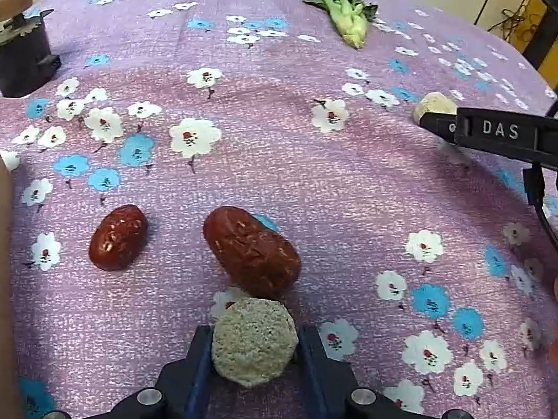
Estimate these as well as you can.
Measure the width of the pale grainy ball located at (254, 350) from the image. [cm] 2.9
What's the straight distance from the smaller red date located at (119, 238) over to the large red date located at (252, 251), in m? 0.055
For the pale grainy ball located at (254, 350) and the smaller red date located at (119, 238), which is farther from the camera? smaller red date
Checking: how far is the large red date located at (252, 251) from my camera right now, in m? 0.123
